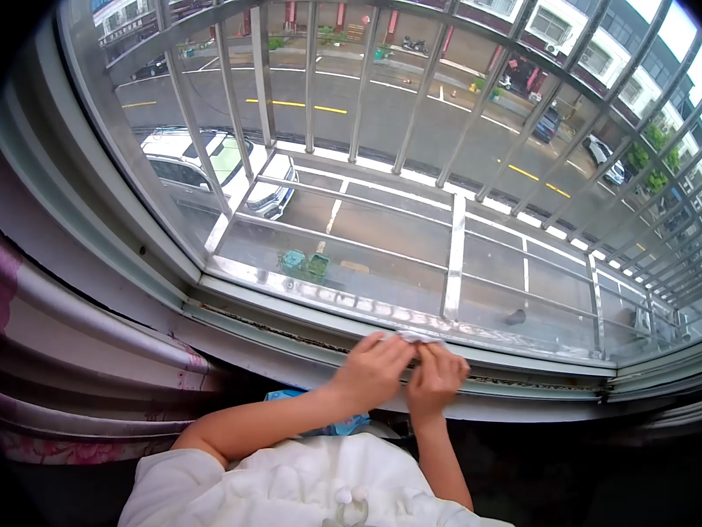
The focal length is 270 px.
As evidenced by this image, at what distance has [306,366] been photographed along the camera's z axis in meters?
0.470

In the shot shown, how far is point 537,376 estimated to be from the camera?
0.430 meters

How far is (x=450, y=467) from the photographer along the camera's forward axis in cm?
31.4

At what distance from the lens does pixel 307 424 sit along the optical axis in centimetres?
31.7

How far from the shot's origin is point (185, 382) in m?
0.377

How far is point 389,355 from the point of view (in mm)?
348

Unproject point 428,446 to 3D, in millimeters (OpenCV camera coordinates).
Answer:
(114, 281, 332)

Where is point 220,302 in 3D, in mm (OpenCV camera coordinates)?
(-249, 71, 466)

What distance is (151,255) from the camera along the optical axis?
0.332m

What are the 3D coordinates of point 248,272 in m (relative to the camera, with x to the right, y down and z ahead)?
(-0.210, 0.018, 0.527)

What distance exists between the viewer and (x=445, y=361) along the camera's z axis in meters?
0.351

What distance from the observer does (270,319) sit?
0.438 metres
